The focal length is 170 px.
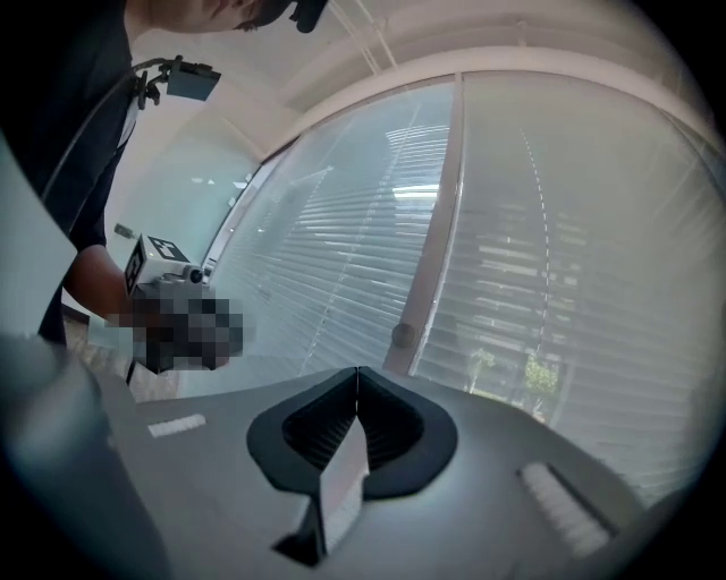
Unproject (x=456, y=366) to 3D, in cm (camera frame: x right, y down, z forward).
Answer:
(10.8, 9.2, 16.6)

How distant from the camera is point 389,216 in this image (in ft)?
1.029

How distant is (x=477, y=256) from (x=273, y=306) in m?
0.440

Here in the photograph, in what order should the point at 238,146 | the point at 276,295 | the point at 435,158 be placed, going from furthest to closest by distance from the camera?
the point at 238,146 > the point at 276,295 > the point at 435,158

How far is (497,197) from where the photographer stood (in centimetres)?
20.2

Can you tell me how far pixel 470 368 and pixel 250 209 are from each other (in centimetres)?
111.0

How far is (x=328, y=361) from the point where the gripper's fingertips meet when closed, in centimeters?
19.3

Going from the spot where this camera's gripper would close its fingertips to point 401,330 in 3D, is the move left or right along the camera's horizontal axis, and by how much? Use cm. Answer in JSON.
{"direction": "right", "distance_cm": 5.9}

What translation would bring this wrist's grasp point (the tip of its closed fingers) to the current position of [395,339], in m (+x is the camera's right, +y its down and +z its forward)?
(0.052, 0.017, 0.101)

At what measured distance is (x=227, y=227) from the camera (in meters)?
1.341

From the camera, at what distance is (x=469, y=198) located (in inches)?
8.89

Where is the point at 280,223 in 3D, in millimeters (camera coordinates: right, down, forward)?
(-276, -211, 557)

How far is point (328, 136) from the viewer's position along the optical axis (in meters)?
0.692

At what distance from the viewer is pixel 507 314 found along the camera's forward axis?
0.512ft

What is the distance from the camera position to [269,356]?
0.356 metres

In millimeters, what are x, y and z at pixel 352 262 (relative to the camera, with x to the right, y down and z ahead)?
(-14, -41, 329)

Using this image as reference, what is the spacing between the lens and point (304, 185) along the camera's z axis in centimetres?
58.0

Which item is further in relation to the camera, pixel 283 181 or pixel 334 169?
pixel 283 181

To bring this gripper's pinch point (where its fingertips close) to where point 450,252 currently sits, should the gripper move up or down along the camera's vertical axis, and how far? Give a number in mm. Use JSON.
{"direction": "up", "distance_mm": 95}

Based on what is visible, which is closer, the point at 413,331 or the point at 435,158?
the point at 413,331

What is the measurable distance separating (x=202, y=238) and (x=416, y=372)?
1.848 meters

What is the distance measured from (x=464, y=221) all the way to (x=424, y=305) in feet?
0.448

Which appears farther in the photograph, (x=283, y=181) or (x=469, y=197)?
(x=283, y=181)

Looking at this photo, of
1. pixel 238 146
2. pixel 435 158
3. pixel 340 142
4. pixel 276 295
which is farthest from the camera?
pixel 238 146

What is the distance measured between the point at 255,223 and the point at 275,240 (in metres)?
0.276

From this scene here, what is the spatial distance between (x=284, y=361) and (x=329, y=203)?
41.4 centimetres

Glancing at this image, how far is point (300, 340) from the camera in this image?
0.331 meters
